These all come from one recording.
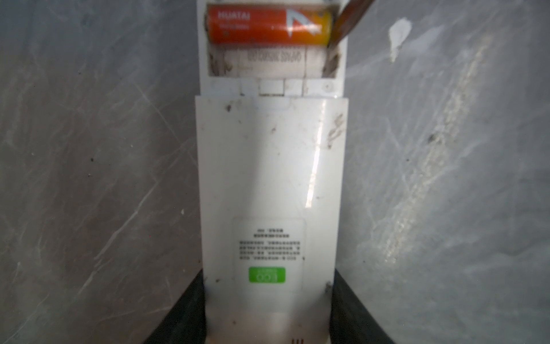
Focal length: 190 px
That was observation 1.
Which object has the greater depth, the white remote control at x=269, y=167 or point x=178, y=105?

The more distant is point x=178, y=105.

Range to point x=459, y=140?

About 74 mm.

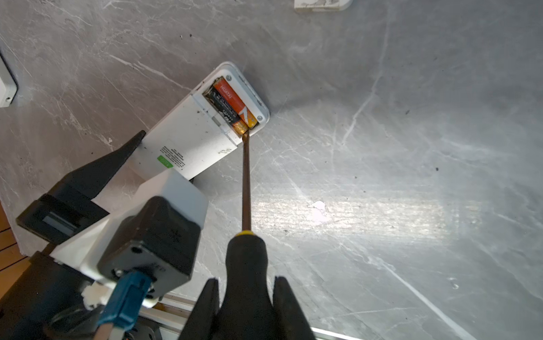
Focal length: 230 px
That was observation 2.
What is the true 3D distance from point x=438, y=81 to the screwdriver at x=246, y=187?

It's about 131 mm.

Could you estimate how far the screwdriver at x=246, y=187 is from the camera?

The screwdriver at x=246, y=187 sits about 135 mm away.

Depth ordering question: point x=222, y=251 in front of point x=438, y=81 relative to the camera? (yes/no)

no

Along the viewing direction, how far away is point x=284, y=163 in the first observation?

Point x=284, y=163 in the first observation sits about 71 mm away.

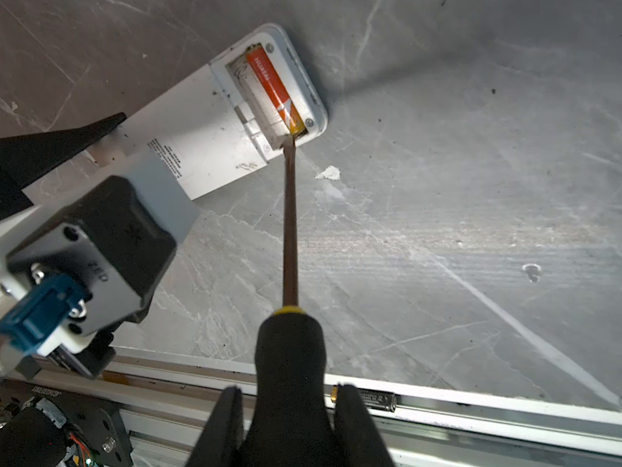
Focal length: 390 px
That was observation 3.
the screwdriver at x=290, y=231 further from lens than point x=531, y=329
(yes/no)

no

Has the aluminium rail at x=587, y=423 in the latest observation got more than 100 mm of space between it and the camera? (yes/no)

yes

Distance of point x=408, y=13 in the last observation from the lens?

160 mm.

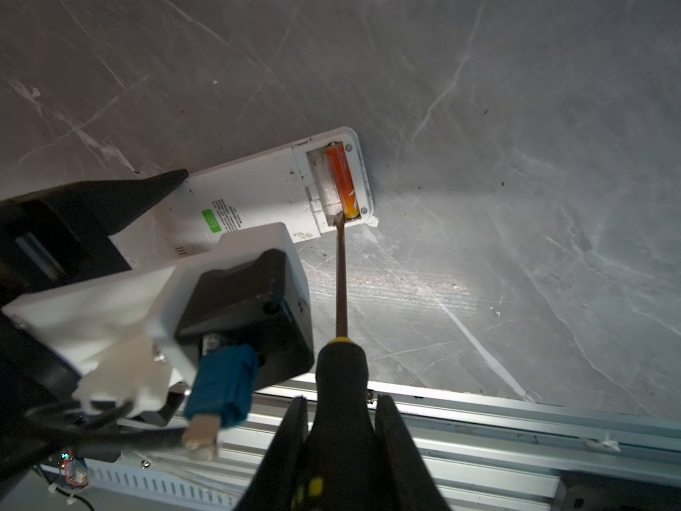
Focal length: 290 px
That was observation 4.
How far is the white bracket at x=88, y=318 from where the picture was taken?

Close to 94 mm.

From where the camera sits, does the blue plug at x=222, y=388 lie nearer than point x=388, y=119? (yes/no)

yes

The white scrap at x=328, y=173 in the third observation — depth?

I'd estimate 202 mm.

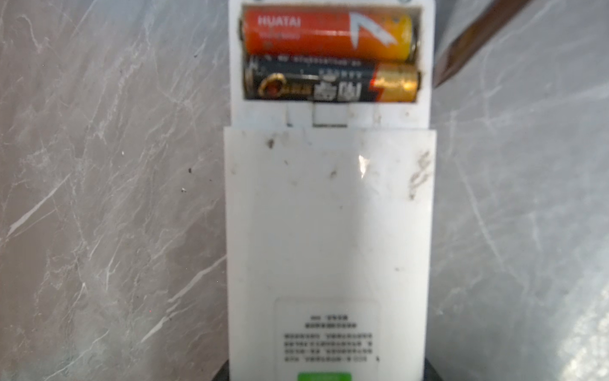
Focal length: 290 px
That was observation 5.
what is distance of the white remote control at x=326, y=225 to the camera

About 73 mm from the camera.

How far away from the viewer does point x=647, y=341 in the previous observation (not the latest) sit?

About 186 mm.

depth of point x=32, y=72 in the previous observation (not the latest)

That's 195 mm.

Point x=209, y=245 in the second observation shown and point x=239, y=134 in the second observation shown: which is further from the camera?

Point x=209, y=245 in the second observation shown lies farther out.

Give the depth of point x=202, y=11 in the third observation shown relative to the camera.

190 mm or so.

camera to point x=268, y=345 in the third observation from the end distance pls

Roughly 94 mm.

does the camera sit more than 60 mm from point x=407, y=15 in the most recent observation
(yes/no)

yes

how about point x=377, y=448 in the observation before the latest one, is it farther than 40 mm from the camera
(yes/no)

yes

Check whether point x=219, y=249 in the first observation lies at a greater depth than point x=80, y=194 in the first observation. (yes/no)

no

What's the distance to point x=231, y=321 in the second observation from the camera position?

Looks like 70 mm.

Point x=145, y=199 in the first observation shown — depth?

I'd estimate 117 mm.

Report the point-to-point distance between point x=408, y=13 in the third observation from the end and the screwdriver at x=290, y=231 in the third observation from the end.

My estimate is 103 mm.

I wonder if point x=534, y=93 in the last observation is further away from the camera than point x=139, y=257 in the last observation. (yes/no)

no

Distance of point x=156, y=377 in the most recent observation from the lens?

Roughly 168 mm from the viewpoint.

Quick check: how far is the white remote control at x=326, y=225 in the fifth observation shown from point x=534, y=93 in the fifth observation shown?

Approximately 64 mm.

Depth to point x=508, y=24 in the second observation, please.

Point x=508, y=24 in the second observation sits about 134 mm away.

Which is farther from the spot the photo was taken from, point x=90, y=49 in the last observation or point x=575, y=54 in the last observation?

Farther: point x=90, y=49 in the last observation

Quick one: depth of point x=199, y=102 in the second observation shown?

About 166 mm from the camera.

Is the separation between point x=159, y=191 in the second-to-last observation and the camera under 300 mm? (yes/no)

yes

